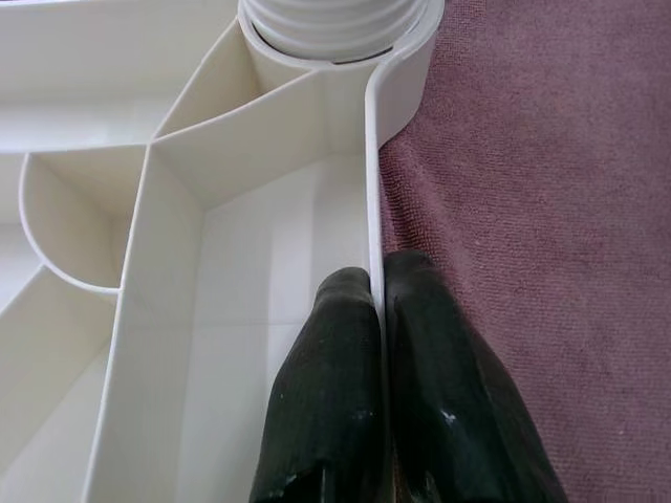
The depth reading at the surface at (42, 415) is 14.7cm.
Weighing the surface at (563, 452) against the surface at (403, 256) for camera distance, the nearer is the surface at (403, 256).
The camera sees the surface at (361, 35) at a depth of 12.3cm.
